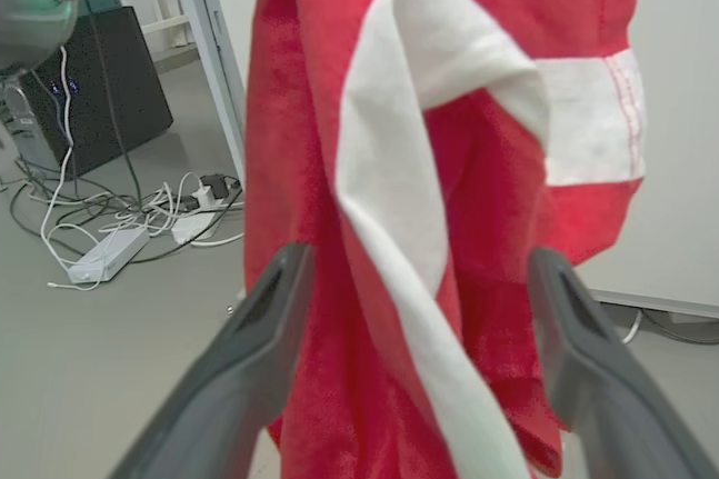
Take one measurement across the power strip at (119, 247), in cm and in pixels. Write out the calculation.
Real size ≈ 20.6 cm
Opposite edges: (77, 284), (144, 227)
Apparent size = sqrt((144 - 77)^2 + (284 - 227)^2) = 88 px
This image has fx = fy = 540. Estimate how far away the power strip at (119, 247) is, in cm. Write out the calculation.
Depth = focal length * real size / apparent size = 540 * 20.6 / 88 = 126.4 cm
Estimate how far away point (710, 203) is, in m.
0.661
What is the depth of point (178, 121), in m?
2.252
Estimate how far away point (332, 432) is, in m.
0.128
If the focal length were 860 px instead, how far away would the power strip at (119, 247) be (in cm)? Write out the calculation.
Depth = focal length * real size / apparent size = 860 * 20.6 / 88 = 201.3 cm
